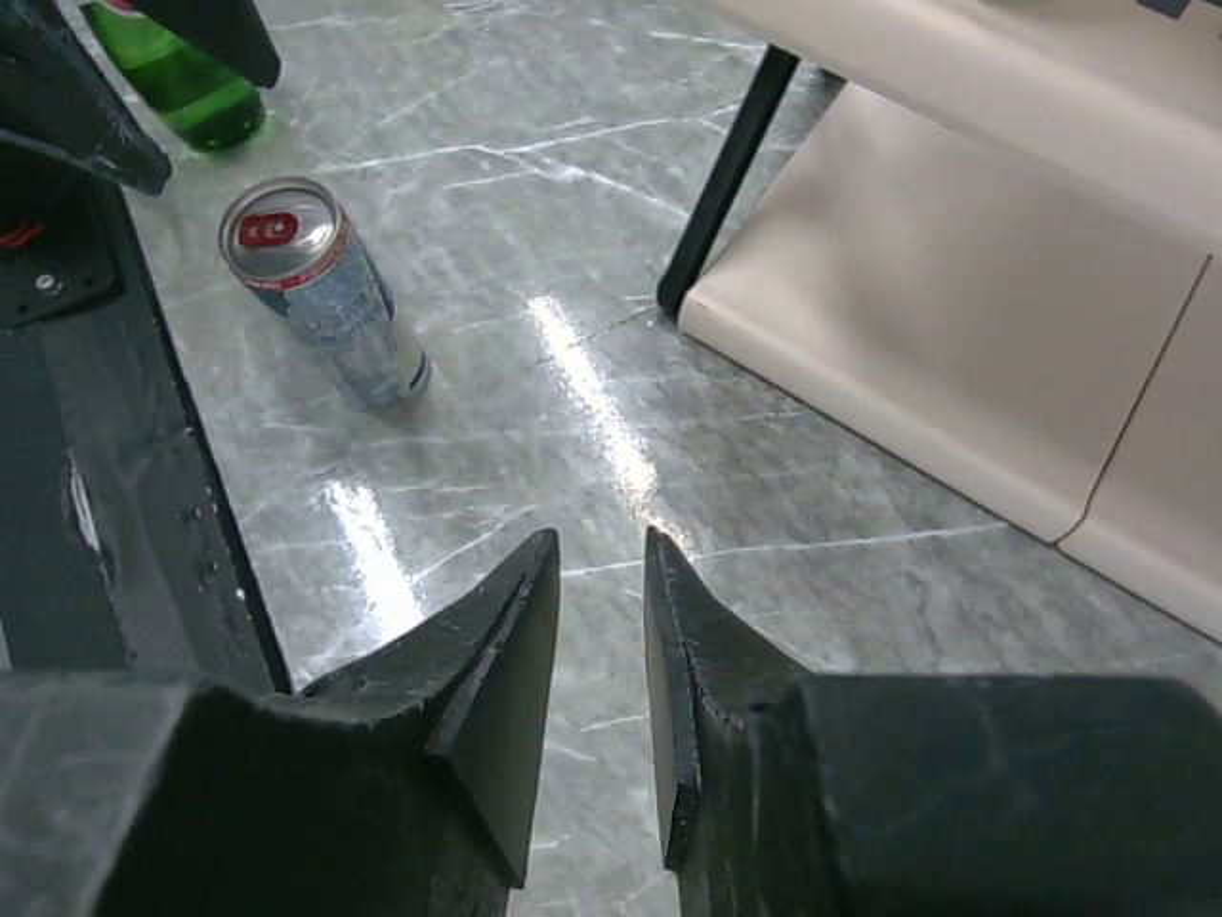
deeper object, the can seen at column 291, row 243 vs the green bottle seen at column 210, row 106 = green bottle
width across the can seen at column 291, row 243 (m) = 0.045
